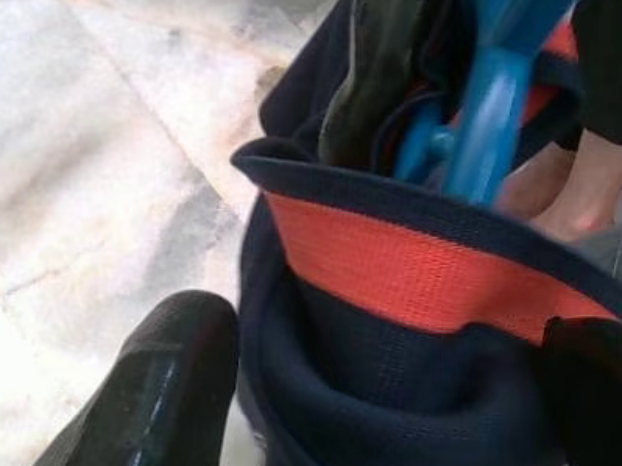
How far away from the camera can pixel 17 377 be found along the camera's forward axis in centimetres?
76.5

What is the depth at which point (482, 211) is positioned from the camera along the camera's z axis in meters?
0.085

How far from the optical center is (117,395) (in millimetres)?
69

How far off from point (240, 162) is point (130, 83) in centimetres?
96.6

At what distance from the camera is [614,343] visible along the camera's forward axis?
0.082 metres

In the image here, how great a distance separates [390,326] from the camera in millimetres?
94

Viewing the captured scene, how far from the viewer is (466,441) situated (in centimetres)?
9.1

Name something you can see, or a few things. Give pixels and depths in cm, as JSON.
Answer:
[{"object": "navy shirt", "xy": [376, 407], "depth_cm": 9.4}]

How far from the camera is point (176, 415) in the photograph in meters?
0.069

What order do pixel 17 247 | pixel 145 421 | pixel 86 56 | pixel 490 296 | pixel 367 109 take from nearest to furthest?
pixel 145 421
pixel 490 296
pixel 367 109
pixel 17 247
pixel 86 56

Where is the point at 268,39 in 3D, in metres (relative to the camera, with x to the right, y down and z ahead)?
(-0.072, -0.333, 1.114)

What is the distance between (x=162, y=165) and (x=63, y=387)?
35.0 centimetres

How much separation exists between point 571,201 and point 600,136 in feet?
0.380

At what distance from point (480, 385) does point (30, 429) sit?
0.766 metres

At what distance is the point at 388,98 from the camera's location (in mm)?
116

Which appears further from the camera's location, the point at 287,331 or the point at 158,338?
the point at 287,331

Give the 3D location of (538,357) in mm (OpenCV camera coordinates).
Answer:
(35, 19, 93)

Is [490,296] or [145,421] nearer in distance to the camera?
[145,421]
